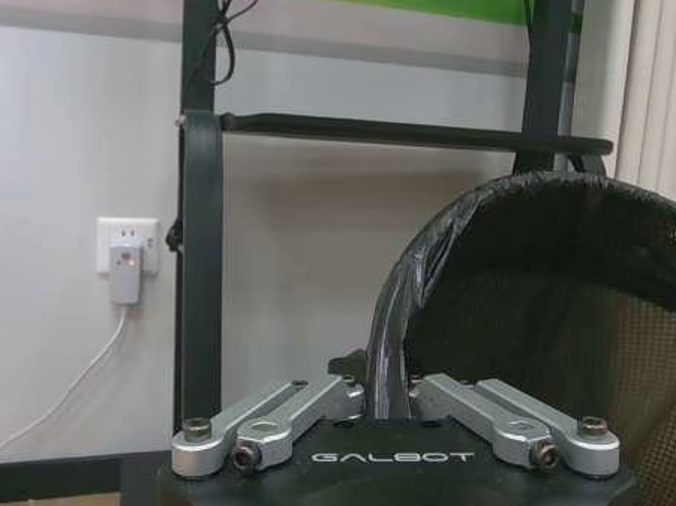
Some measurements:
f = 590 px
Can you tell how far the point at <161, 253> is from the camera in cm? Number only.
89.8
Give me the depth of the point at <427, 48>. (in cm) Number only.
95.0
When you look at this photo, can you tell me which of the two, the point at <582, 160> or the point at <285, 241>, is positioned farther away from the camera that took it?
point at <285, 241>
Compute the depth of the point at <126, 250> in camera coordinates. (in cm) Number only.
85.5
What's the range from the camera to the point at <32, 47> in cm? Number only.
79.9
